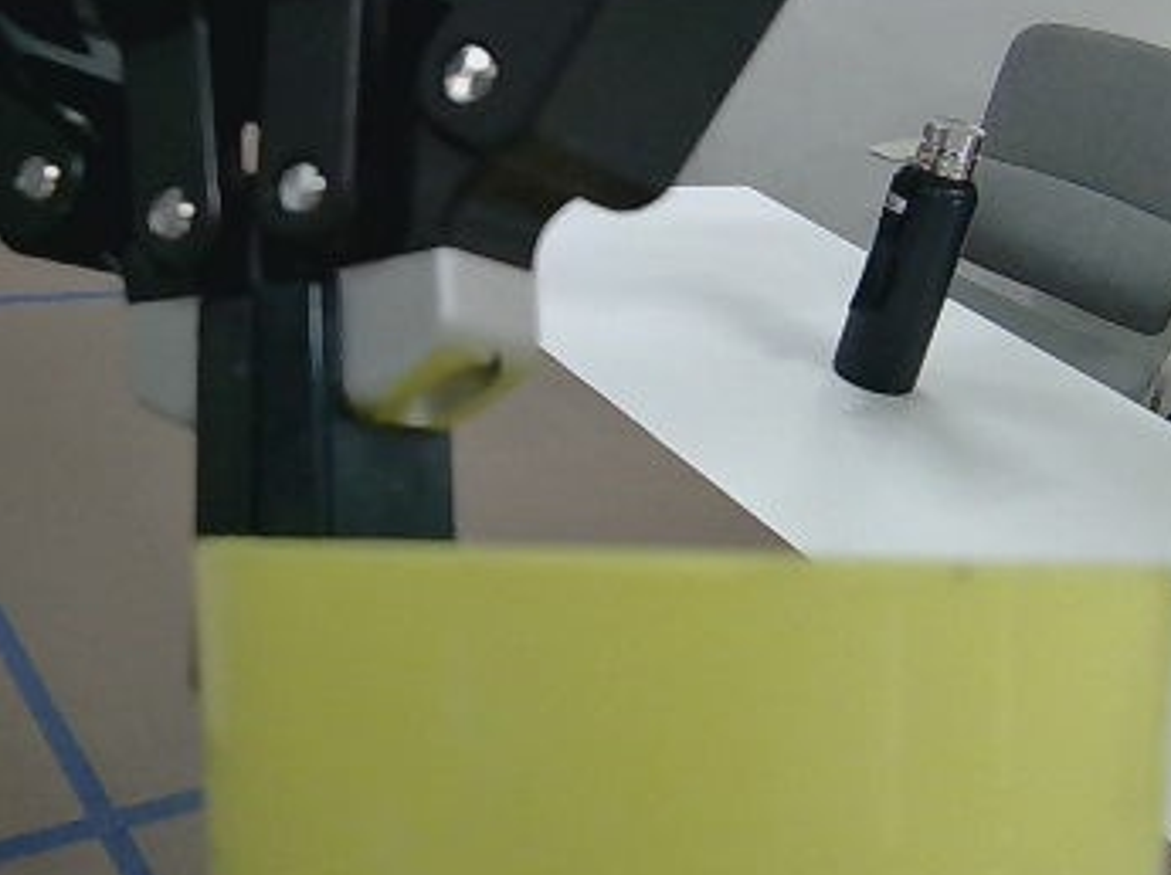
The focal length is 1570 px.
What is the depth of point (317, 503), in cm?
15.7
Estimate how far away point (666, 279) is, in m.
1.445
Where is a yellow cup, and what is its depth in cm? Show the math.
Pixel: (571, 819)
Endpoints: (212, 817), (1159, 817)
Span in the image = 1159 - 212 = 947 px
Real span ~ 7.8 cm
Distance from the camera = focal length * real span / span in the image = 1570 * 7.8 / 947 = 12.9 cm
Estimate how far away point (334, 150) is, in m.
0.159
